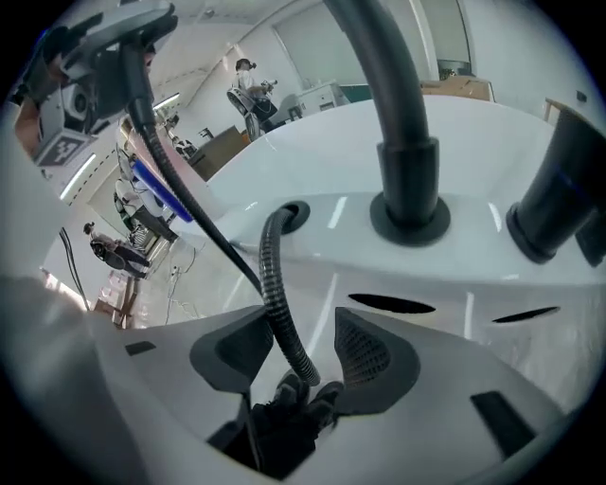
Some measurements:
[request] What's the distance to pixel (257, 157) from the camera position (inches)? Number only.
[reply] 27.2
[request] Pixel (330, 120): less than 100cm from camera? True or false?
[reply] true
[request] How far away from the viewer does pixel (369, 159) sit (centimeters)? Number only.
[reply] 56.8
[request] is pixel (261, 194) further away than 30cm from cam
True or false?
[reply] true
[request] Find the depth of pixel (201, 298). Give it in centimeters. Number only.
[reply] 98.5
